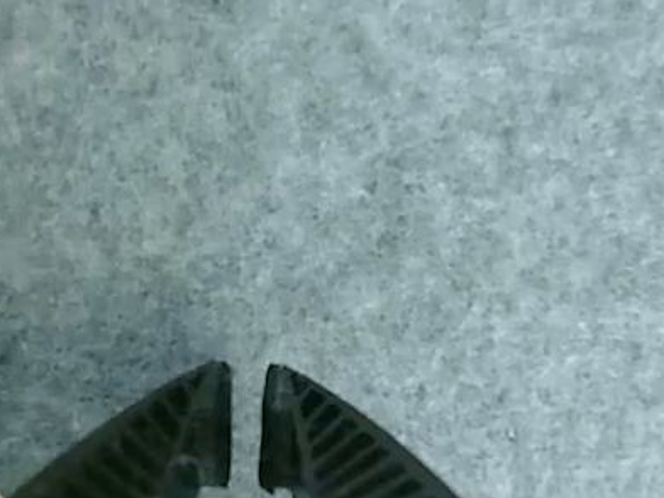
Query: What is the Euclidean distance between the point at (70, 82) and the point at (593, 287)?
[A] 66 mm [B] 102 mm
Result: B
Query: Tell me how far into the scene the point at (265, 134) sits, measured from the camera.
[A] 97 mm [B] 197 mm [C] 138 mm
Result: C
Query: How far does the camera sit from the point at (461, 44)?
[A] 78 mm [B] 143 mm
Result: B
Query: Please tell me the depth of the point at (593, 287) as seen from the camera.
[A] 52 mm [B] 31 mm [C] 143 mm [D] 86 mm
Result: C
